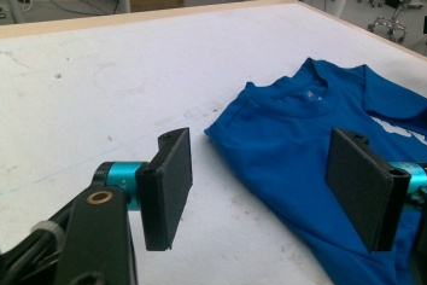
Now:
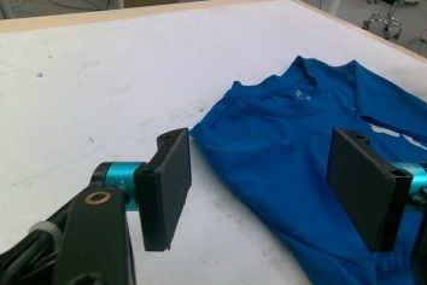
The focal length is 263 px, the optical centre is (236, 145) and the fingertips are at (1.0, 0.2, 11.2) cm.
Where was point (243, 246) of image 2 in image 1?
[262, 243]
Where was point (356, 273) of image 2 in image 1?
[376, 269]
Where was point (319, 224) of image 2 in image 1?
[335, 220]
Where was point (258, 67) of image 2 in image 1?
[269, 68]
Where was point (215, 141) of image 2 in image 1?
[231, 140]
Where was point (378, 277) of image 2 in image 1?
[397, 273]
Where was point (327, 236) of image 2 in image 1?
[344, 232]
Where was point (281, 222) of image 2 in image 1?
[299, 219]
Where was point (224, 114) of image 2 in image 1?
[238, 114]
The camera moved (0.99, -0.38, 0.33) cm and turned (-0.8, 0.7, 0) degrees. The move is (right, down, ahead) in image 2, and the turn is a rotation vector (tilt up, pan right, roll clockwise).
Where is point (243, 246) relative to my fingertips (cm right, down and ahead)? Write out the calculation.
Match in image 1: (262, 243)
Lens distortion: small
Without the rotation = (262, 243) rotated by (0.8, -0.7, 0) degrees = (259, 239)
Disparity in x = 259 - 243 = 16 px
Pixels from centre = 259 - 236 = 23 px
Depth = (focal length * move right - pixels from centre * move ahead) / disparity = (263 * 0.99 - 23 * 0.33) / 16 = (260.37 - 7.59) / 16 = 252.78 / 16 = 15.8 cm
Right of the camera = (x - centre x) * depth / focal length = (243 - 236) * 15.8 / 263 = 0.4 cm
Down from the camera = (y - centre y) * depth / focal length = (246 - 145) * 15.8 / 263 = 6.1 cm
From the fingertips = (right, down, depth) - fingertips = (0.4, 6.1, 15.8) - (1.0, 0.2, 11.2) = (-0.6, 5.9, 4.6) cm
Between the fingers? no
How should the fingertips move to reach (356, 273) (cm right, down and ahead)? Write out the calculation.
Match in image 1: (376, 269)
Lens distortion: small
Without the rotation = (376, 269) rotated by (0.8, -0.7, 0) degrees = (371, 264)
Disparity in x = 371 - 356 = 15 px
Pixels from centre = 371 - 236 = 135 px
Depth = (focal length * move right - pixels from centre * move ahead) / disparity = (263 * 0.99 - 135 * 0.33) / 15 = (260.37 - 44.55) / 15 = 215.82 / 15 = 14.4 cm
Right of the camera ≈ 6.6 cm
Down from the camera ≈ 7.1 cm
From the fingertips = (right, down, depth) - fingertips = (6.6, 7.1, 14.4) - (1.0, 0.2, 11.2) = (5.6, 6.9, 3.2) cm
Between the fingers? no
